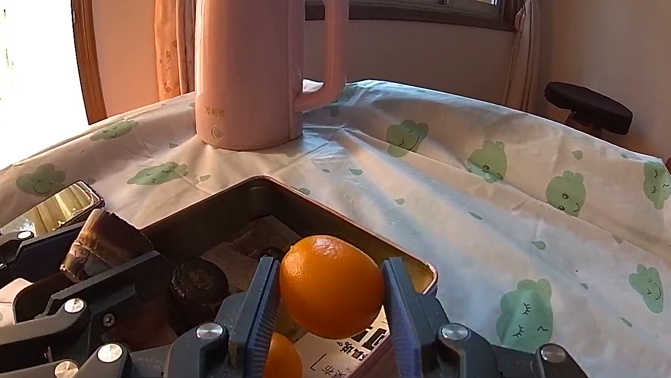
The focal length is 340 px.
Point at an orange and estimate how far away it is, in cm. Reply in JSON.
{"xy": [331, 285], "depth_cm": 10.4}
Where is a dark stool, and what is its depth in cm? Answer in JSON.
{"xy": [596, 113], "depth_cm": 139.9}
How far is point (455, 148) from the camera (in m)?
0.352
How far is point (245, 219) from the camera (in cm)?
25.4
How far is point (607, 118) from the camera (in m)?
1.363
